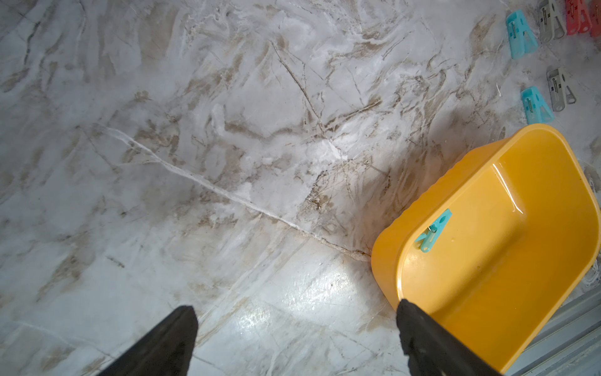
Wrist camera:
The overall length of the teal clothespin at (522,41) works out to 0.05 m.
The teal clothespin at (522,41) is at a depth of 0.28 m.
